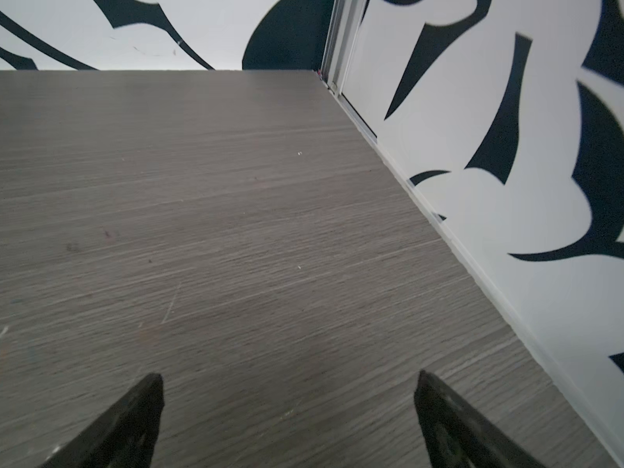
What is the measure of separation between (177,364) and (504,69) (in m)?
0.347

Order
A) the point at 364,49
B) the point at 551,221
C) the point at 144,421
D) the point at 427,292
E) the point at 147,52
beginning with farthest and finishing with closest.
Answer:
the point at 364,49 > the point at 147,52 > the point at 551,221 > the point at 427,292 > the point at 144,421

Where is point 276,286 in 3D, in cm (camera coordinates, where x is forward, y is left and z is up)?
(19.5, 2.8, -3.7)

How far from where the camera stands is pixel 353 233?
244 mm

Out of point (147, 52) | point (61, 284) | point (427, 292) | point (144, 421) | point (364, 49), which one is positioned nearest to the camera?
point (144, 421)

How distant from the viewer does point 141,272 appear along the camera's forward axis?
0.584ft

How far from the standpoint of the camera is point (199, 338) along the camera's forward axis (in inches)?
6.36

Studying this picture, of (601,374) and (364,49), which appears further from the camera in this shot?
(364,49)

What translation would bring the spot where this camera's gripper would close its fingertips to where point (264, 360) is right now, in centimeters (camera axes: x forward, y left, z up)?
(7.0, 2.2, -2.4)

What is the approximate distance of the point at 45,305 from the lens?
0.152 m

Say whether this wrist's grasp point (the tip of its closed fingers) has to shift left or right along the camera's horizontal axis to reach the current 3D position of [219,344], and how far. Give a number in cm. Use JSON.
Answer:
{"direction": "left", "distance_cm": 5.1}

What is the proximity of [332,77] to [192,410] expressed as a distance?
48.5 centimetres

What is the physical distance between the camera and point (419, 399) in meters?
0.096

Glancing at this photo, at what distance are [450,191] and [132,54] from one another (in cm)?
45.0

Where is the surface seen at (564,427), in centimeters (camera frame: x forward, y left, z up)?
(18.1, -16.2, -11.7)

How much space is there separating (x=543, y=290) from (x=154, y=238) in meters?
0.342

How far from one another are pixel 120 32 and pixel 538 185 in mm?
498

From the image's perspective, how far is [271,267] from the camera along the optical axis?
0.203 m

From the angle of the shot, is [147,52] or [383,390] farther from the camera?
[147,52]

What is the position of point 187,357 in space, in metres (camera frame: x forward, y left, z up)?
(0.154, 0.077, -0.071)

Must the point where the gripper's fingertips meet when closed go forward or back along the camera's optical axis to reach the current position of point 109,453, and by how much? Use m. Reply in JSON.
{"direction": "back", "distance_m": 0.032}

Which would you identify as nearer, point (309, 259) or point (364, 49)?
point (309, 259)

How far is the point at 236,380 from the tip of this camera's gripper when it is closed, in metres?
0.076

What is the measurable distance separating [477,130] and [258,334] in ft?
0.934

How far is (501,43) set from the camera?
25.3cm

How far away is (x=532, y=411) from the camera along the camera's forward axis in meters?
0.183

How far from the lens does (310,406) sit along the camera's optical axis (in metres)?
0.154
